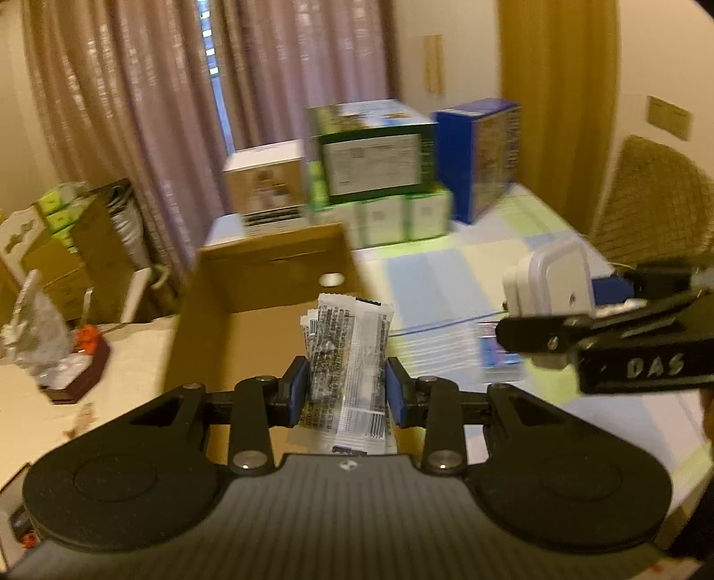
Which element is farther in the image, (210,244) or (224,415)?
(210,244)

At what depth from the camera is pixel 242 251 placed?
0.450 m

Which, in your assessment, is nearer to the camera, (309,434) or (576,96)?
(309,434)

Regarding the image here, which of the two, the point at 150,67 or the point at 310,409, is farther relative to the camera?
the point at 150,67

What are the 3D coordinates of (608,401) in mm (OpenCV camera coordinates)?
(336, 153, 314)

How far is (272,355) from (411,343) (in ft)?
0.626

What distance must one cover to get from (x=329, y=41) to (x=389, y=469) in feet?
5.195

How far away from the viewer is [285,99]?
132.3 cm

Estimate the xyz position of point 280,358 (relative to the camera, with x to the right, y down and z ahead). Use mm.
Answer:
(-92, 102, 441)

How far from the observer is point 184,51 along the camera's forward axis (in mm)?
1065

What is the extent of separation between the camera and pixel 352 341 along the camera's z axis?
0.515 ft

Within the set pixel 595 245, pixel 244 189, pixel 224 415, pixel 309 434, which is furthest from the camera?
pixel 595 245

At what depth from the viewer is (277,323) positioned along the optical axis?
49.3 cm

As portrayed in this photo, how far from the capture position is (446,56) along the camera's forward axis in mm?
863

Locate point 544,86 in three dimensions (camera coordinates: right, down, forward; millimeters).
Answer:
(527, -529, 665)

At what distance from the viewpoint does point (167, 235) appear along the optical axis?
1.533 m

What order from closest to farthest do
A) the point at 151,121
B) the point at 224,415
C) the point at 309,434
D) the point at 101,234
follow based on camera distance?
the point at 224,415 → the point at 309,434 → the point at 101,234 → the point at 151,121

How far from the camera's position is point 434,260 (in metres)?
0.576

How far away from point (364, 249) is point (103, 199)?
1.163 meters

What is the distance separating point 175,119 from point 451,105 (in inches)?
47.42

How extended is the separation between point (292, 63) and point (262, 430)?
5.029 ft

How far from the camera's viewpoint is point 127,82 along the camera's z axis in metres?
1.070

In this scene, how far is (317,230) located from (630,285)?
1.230 feet
